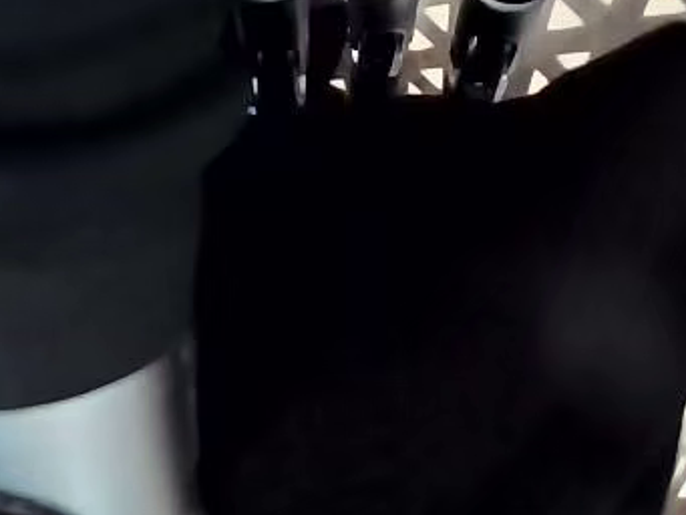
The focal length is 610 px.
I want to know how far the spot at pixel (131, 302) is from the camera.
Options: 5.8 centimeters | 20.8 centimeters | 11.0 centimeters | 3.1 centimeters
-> 5.8 centimeters
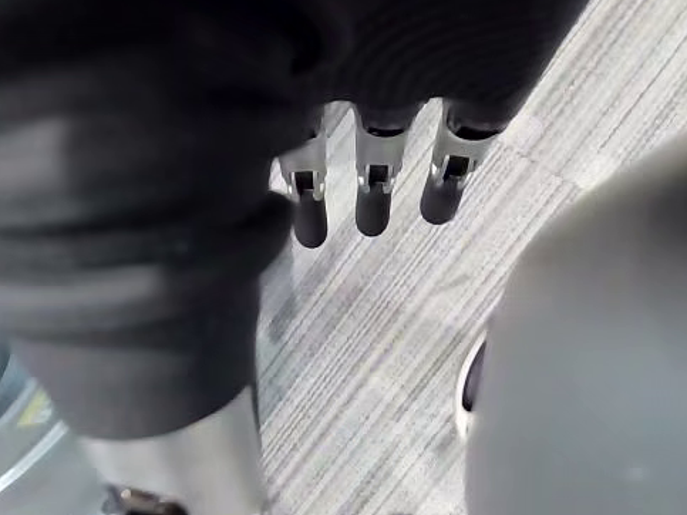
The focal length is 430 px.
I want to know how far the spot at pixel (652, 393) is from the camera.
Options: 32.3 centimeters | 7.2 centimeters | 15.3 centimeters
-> 15.3 centimeters
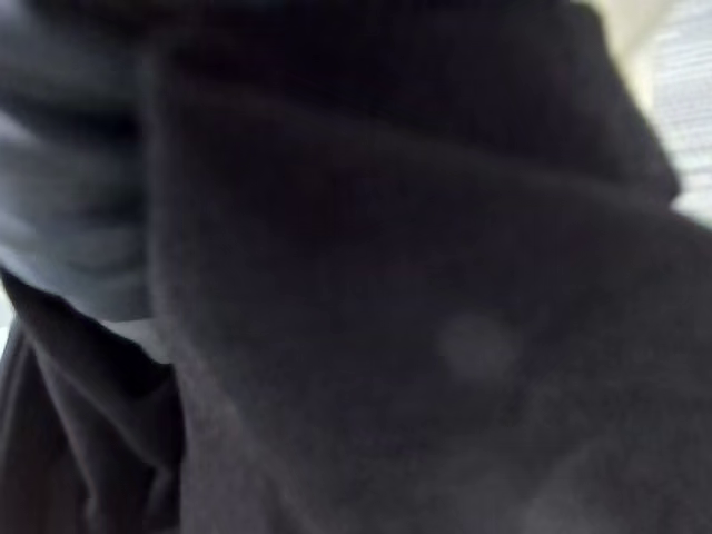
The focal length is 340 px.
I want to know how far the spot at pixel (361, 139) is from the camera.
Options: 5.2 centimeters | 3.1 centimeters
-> 5.2 centimeters
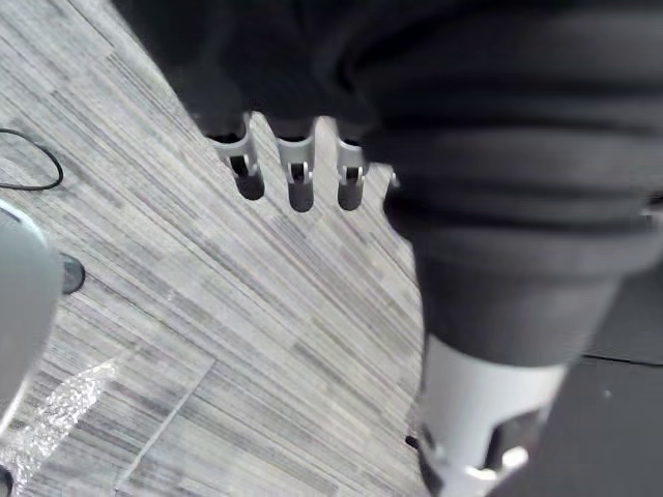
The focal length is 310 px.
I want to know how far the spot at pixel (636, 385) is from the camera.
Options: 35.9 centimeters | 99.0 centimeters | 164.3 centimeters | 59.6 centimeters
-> 59.6 centimeters
